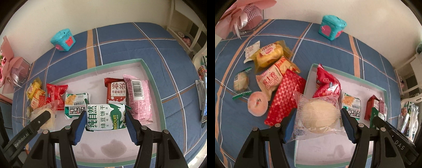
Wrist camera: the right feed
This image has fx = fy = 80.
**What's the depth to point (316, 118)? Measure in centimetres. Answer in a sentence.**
The z-distance from the camera to point (316, 118) is 9.0 centimetres.

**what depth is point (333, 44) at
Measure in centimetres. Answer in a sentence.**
The range from the camera to point (333, 44) is 26.6 centimetres.

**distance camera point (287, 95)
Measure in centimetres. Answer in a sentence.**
The distance from the camera to point (287, 95) is 14.8 centimetres.

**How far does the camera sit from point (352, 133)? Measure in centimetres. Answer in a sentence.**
Point (352, 133) sits 6.3 centimetres from the camera.

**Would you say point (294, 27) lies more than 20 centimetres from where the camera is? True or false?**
True

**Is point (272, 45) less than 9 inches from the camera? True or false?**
True

